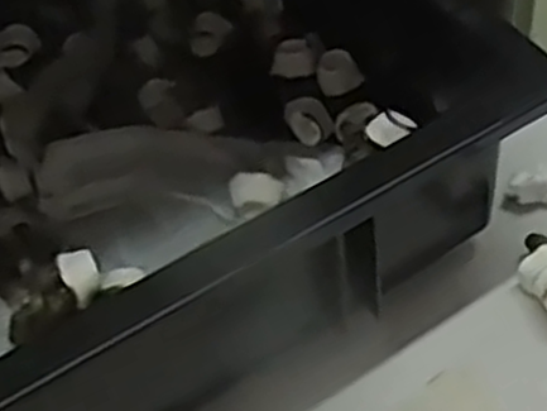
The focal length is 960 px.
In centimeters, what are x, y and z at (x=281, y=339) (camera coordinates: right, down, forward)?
(0.5, 5.9, 43.3)

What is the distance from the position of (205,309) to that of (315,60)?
0.126 meters

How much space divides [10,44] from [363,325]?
210mm

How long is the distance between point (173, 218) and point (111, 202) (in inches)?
1.11

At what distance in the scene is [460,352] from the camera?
0.387 meters

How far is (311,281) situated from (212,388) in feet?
0.203

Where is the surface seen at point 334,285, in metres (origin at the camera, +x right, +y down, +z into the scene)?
(0.028, 0.036, 0.434)

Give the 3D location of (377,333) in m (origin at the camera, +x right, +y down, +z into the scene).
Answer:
(0.048, 0.058, 0.435)

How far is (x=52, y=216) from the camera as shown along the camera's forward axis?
42.9cm

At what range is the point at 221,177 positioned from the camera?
431 mm

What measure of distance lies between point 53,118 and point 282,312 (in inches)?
5.35

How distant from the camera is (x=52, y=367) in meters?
0.404

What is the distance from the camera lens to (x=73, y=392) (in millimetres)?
409

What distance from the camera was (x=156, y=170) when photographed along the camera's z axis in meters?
0.439

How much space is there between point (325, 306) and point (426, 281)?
0.047 m

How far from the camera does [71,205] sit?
432 millimetres

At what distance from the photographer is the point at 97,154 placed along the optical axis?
1.447 ft

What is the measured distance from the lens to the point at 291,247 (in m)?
0.432
